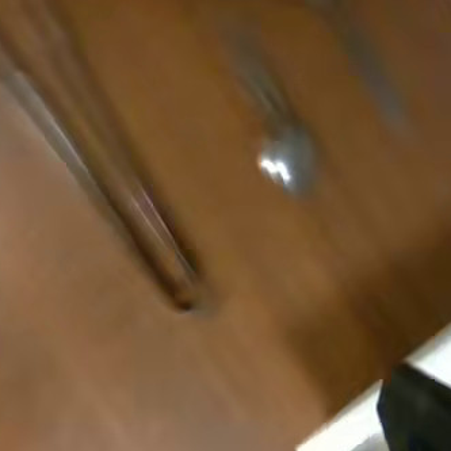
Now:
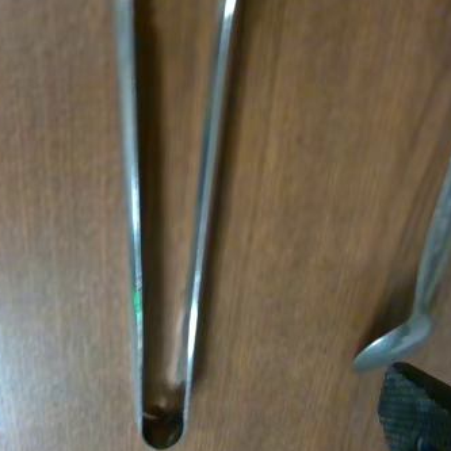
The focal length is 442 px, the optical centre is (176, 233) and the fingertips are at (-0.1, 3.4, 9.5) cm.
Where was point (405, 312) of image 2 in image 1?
[274, 134]
